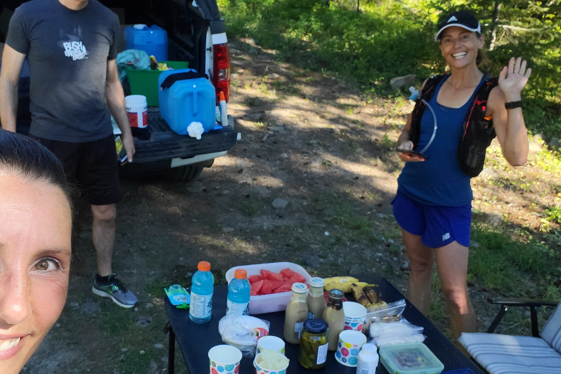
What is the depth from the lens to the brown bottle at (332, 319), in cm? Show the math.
Edge pixels: (333, 289), (333, 350)
Real span across the line of sight ≈ 25.7 cm
Span in pixels = 350 - 289 = 61 px
Focal length ≈ 570 px
Distance = focal length · real span / span in pixels = 570 · 25.7 / 61 = 240.1 cm
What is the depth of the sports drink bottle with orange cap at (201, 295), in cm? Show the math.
Edge pixels: (204, 261), (199, 323)
Real span across the line of sight ≈ 27.2 cm
Span in pixels = √((204 - 199)² + (323 - 261)²) = 62 px
Distance = focal length · real span / span in pixels = 570 · 27.2 / 62 = 250.1 cm
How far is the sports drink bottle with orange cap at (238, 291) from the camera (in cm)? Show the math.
Edge pixels: (239, 268), (238, 315)
Real span across the line of sight ≈ 20.3 cm
Span in pixels = √((239 - 238)² + (315 - 268)²) = 47 px
Distance = focal length · real span / span in pixels = 570 · 20.3 / 47 = 246.2 cm
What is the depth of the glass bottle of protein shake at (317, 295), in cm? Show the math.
Edge pixels: (316, 276), (316, 318)
Real span across the line of sight ≈ 17.8 cm
Span in pixels = 318 - 276 = 42 px
Distance = focal length · real span / span in pixels = 570 · 17.8 / 42 = 241.6 cm
